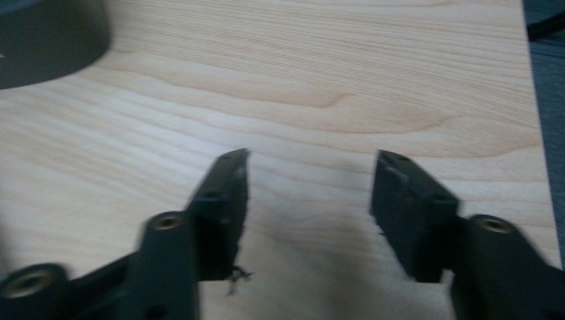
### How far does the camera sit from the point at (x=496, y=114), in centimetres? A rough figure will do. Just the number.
14

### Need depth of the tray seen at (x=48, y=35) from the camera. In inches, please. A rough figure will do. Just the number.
6

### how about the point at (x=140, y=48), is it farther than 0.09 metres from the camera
Yes.

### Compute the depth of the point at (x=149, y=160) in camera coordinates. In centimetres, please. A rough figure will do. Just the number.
14

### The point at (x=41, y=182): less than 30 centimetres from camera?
Yes.

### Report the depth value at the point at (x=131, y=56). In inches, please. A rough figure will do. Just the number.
7

